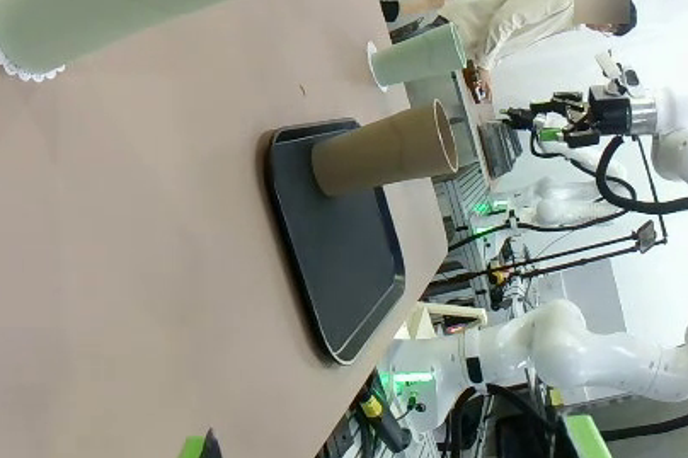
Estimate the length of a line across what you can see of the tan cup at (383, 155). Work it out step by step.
Actual size ≈ 7.1 cm
Opposite edges: (377, 121), (389, 183)
Apparent size = √((389 − 377)² + (183 − 121)²) = 63 px
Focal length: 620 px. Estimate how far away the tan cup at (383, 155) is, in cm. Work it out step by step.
Distance from the camera = focal length × actual size / apparent size = 620 × 7.1 / 63 = 69.9 cm
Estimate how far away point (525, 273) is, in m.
2.768
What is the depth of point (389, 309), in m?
0.821
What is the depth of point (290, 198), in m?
0.634
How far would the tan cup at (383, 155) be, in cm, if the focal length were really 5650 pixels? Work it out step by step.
Distance from the camera = focal length × actual size / apparent size = 5650 × 7.1 / 63 = 636.7 cm
